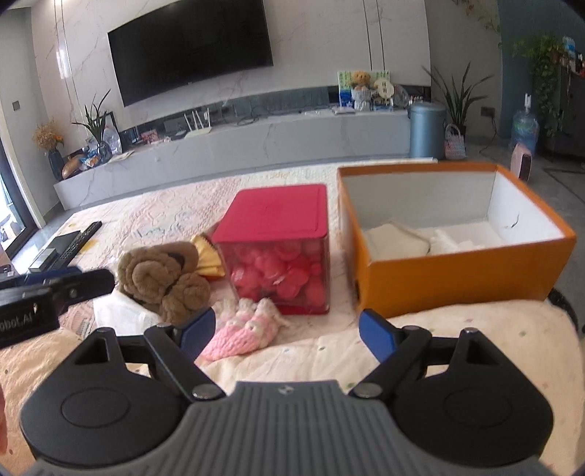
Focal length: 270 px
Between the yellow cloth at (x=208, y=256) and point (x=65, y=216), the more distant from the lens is point (x=65, y=216).
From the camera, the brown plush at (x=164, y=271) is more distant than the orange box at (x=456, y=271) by 0.09 m.
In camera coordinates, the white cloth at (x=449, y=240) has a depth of 0.31 m.
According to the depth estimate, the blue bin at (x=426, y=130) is 1.43 m from the camera.
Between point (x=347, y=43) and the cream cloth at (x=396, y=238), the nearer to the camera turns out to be the cream cloth at (x=396, y=238).
